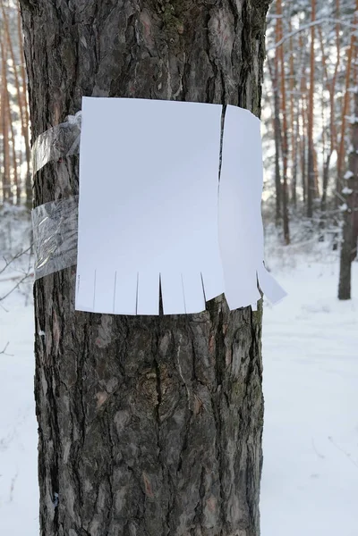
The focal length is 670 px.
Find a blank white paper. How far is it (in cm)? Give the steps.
Pixel: (148, 206)
Edges: (146, 314), (151, 101)
Span in pixels = √((151 - 146)² + (314 - 101)²) = 213 px
Real span ≈ 21.0 cm
Depth = focal length × real span / span in pixels = 670 × 21.0 / 213 = 66.1 cm
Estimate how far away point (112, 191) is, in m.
0.653
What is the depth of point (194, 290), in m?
0.666
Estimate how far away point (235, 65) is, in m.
0.684
